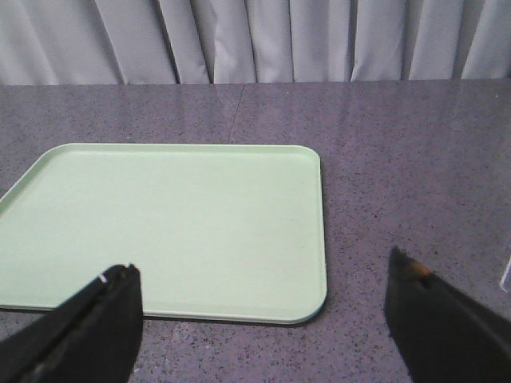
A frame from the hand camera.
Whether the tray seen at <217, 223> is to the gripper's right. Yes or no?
No
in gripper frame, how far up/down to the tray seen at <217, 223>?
12.1 centimetres down
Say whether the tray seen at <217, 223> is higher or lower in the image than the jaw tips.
Higher
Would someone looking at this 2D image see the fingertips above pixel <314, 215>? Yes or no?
No
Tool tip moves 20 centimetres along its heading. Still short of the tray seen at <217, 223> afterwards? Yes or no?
Yes
